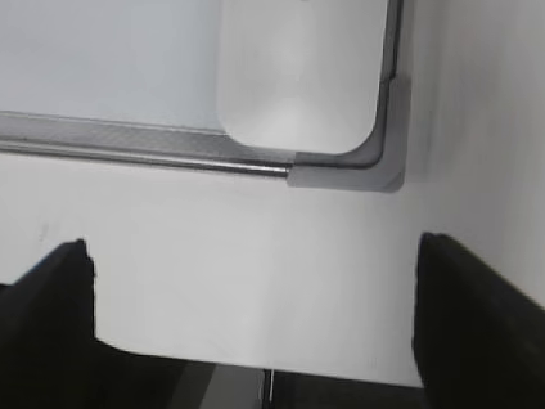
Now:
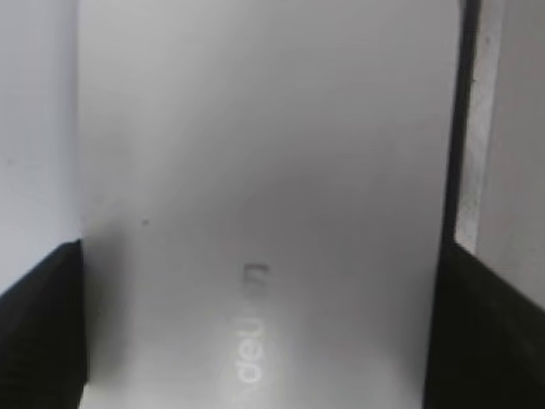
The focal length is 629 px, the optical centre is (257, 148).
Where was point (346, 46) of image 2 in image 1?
out of view
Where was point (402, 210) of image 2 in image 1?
out of view
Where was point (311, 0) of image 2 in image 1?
out of view
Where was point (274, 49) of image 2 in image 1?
out of view
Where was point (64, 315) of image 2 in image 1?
on the gripper
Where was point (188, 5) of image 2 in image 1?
out of view
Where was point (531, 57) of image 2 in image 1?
out of view
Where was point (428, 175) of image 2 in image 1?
out of view
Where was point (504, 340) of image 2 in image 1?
on the gripper
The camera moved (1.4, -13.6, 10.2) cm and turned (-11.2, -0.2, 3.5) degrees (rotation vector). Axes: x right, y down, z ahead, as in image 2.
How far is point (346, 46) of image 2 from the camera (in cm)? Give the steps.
In image 1: out of view, so can't triangulate
Depth ≈ 9.9 cm
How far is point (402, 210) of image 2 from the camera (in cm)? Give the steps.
In image 1: out of view, so can't triangulate
Depth ≈ 10.3 cm
